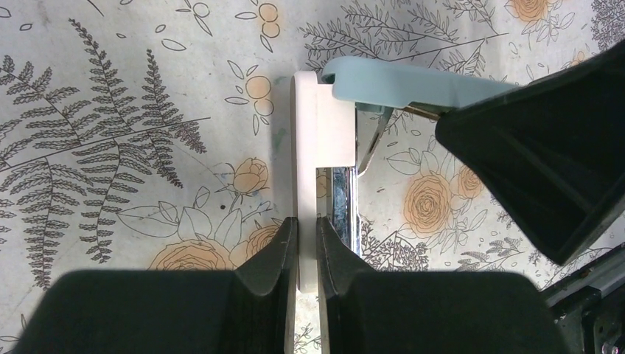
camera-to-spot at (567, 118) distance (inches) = 4.0
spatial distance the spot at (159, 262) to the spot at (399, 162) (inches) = 5.6
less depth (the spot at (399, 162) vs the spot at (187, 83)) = spot at (187, 83)
